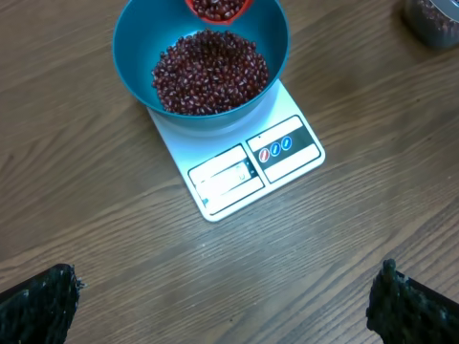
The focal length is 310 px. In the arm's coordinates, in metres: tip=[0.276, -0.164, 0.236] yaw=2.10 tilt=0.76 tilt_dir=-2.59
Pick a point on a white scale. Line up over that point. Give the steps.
White scale: pixel (241, 158)
Going straight down, the gripper lands at: (232, 274)
Offset right in the image ≈ 0.009 m
Offset up in the image ≈ 0.123 m
Image right, in the arm's axes = (cos(yaw), sin(yaw)) = (cos(2.10), sin(2.10)) = (-0.505, 0.863)
Image up, in the arm's axes = (-sin(yaw), cos(yaw)) = (-0.863, -0.505)
Move = offset right * image right + offset up * image up = 0.009 * (-0.505, 0.863) + 0.123 * (-0.863, -0.505) = (-0.111, -0.054) m
Target = tip + move = (0.276, -0.164) + (-0.111, -0.054) = (0.165, -0.218) m
Distance to move = sqrt((-0.111)^2 + (-0.054)^2) = 0.123 m
Lined up already (within 0.02 m)? 0.123 >= 0.02, so no
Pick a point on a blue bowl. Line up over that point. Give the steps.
Blue bowl: pixel (156, 20)
Going straight down, the gripper lands at: (232, 274)
Offset right in the image ≈ -0.083 m
Offset up in the image ≈ 0.260 m
Image right, in the arm's axes = (cos(yaw), sin(yaw)) = (cos(2.10), sin(2.10)) = (-0.505, 0.863)
Image up, in the arm's axes = (-sin(yaw), cos(yaw)) = (-0.863, -0.505)
Move = offset right * image right + offset up * image up = -0.083 * (-0.505, 0.863) + 0.260 * (-0.863, -0.505) = (-0.182, -0.203) m
Target = tip + move = (0.276, -0.164) + (-0.182, -0.203) = (0.094, -0.367) m
Distance to move = sqrt((-0.182)^2 + (-0.203)^2) = 0.273 m
Lined up already (within 0.02 m)? 0.273 >= 0.02, so no
